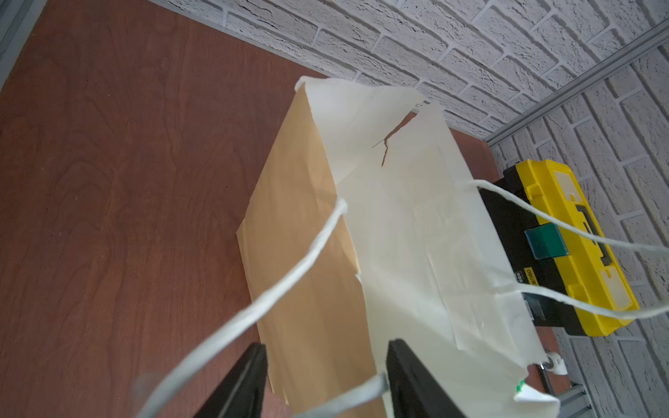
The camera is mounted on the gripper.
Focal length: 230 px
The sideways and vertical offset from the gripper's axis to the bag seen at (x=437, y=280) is 3.8 inches right and 2.3 inches down.
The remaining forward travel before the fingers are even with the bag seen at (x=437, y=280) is 4.0 inches.
